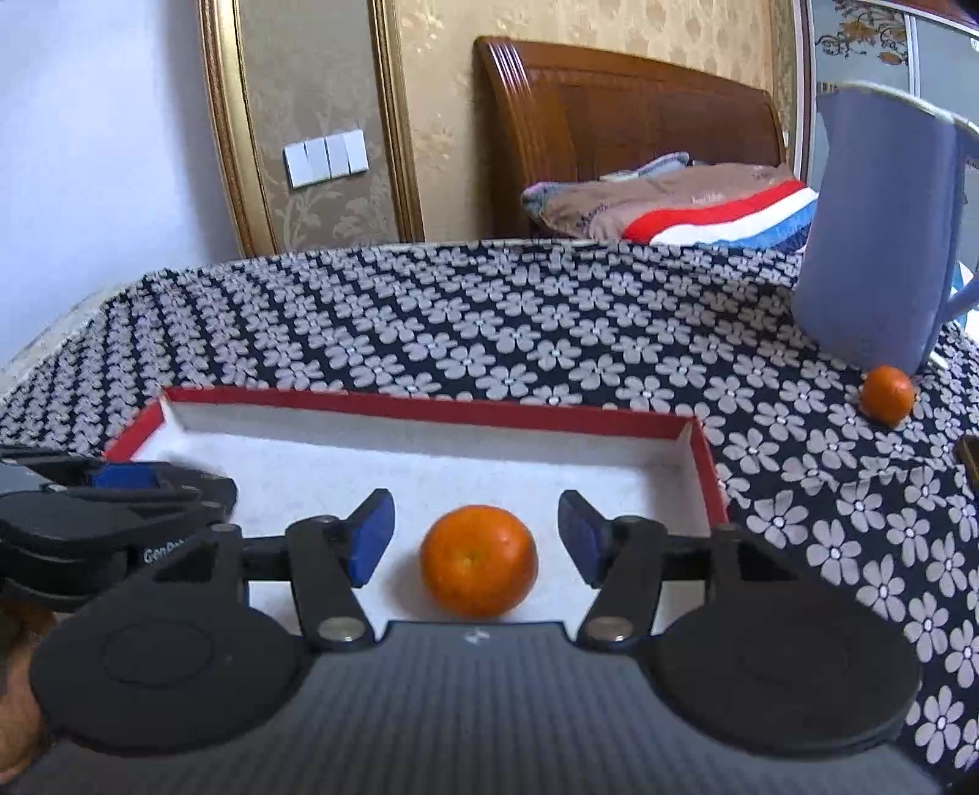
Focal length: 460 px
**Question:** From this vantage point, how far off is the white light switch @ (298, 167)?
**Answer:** ~0.809 m

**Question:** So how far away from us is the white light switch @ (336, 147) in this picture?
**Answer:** ~0.834 m

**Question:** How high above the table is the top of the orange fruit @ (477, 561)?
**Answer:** ~0.038 m

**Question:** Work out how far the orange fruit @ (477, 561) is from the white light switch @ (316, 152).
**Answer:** ~0.922 m

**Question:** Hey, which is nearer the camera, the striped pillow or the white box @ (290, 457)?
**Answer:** the white box

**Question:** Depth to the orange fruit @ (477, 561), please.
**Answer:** ~0.154 m

